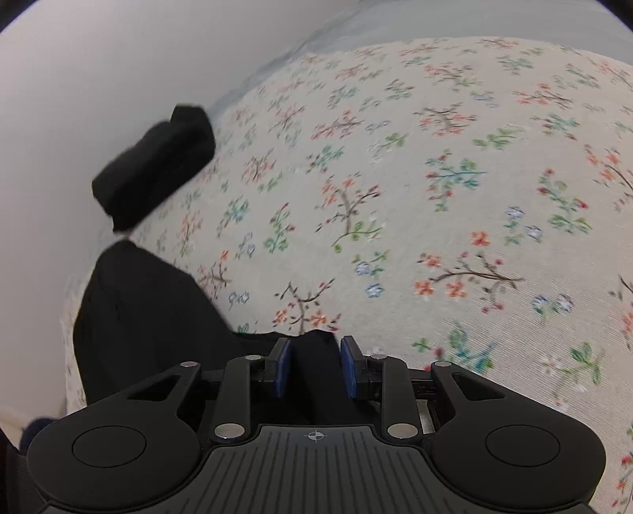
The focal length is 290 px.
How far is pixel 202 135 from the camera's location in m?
0.413

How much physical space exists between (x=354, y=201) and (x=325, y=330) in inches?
3.86

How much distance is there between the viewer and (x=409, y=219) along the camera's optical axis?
178 millimetres

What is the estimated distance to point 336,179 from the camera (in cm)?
23.1

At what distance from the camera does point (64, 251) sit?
572 mm

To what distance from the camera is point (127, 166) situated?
397mm

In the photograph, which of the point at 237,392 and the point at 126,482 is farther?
the point at 237,392

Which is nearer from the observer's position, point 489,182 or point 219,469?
point 219,469

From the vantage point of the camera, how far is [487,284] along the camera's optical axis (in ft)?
0.438

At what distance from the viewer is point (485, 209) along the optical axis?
152mm

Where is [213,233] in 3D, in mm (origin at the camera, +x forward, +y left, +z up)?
(285, 106, 42)

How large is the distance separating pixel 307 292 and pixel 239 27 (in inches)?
41.65

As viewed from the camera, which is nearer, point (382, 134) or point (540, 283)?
point (540, 283)

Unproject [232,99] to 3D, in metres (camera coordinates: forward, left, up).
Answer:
(0.518, 0.177, 0.366)

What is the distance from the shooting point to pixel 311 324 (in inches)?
6.91

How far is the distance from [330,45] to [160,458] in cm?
67.6

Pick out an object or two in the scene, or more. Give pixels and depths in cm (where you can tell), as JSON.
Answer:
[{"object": "black pants", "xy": [150, 316]}, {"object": "folded black garment", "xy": [158, 166], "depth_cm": 38.9}]

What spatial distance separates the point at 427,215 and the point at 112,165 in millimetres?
536
